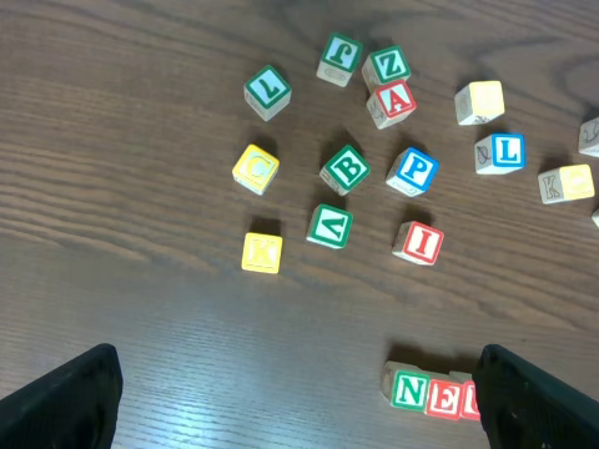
Aligning the TCP with the red-faced cube at [418, 243] requires a shift to the right.
I need to move sideways to line up with the yellow cube at [255, 170], and the move is 0.033 metres to the left.
The green-faced cube at [343, 172] is positioned to the gripper's right.
Along the gripper's pointing direction, the yellow cube at [255, 170] lies ahead of the fingertips by 0.251 metres.
Counting only the direction the gripper points, the green-faced cube at [343, 172] is ahead of the jaw tips by 0.257 metres.
